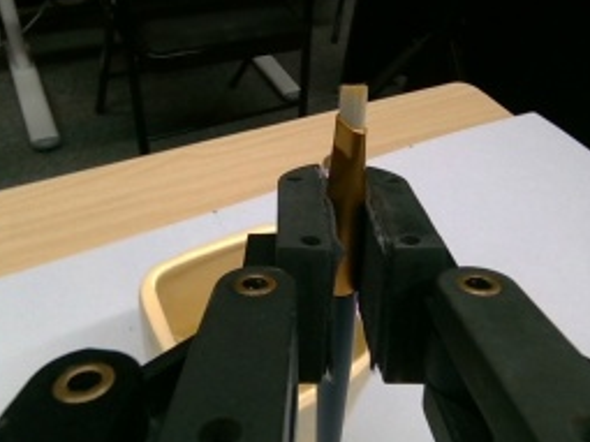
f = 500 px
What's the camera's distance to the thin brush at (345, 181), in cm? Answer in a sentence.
Looking through the camera, the thin brush at (345, 181) is about 9.9 cm away.
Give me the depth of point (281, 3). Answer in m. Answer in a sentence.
Along the camera's viewing axis, point (281, 3) is 1.143 m out.
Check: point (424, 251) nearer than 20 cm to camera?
yes
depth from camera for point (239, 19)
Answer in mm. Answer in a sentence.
Looking through the camera, point (239, 19) is about 1077 mm away.
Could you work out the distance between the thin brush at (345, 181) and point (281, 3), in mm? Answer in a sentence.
Measured in 3D, the distance from the thin brush at (345, 181) to point (281, 3) is 1156 mm.
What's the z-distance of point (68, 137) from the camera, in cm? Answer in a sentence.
The depth of point (68, 137) is 134.2 cm.
